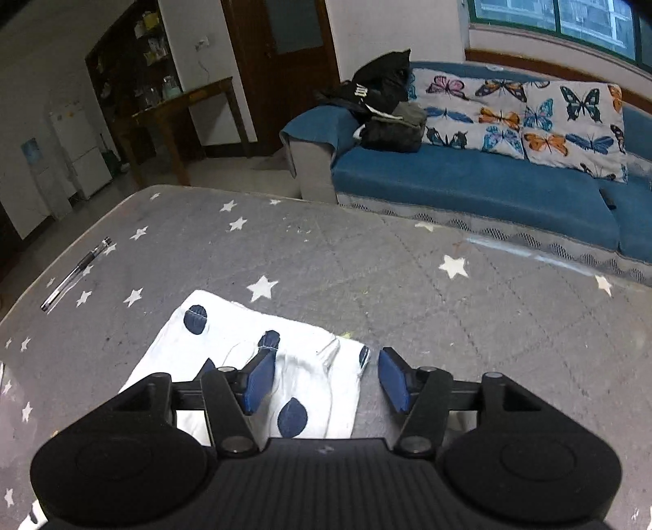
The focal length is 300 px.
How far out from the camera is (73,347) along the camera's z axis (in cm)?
21.8

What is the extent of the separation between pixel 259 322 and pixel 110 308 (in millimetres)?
200

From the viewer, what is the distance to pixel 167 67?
7.696ft

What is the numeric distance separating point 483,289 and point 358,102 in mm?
1217

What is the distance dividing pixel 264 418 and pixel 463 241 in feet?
0.66

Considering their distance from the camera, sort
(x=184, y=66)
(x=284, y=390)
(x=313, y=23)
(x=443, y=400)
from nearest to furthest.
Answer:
(x=443, y=400) < (x=284, y=390) < (x=313, y=23) < (x=184, y=66)

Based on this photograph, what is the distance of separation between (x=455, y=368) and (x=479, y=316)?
0.140 feet

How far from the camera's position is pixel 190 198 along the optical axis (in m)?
0.39

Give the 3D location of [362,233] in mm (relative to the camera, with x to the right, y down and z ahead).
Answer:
(31, -42, 262)

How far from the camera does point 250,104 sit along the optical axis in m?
2.19

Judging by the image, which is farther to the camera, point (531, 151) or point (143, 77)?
point (143, 77)

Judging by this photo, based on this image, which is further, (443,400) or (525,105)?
(525,105)

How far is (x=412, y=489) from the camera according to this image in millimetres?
44

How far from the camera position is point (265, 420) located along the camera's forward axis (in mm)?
143

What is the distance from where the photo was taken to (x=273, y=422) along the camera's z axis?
141 millimetres

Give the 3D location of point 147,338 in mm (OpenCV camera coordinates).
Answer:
(-147, 46, 214)

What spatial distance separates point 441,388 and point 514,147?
4.588ft

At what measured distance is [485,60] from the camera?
1.29m

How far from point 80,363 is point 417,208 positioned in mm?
1045

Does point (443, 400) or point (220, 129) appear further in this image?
point (220, 129)

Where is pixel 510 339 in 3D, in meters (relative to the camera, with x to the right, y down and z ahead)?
(0.114, 0.036, 0.162)

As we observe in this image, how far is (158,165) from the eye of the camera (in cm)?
322.4

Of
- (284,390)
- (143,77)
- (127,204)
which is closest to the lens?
(284,390)
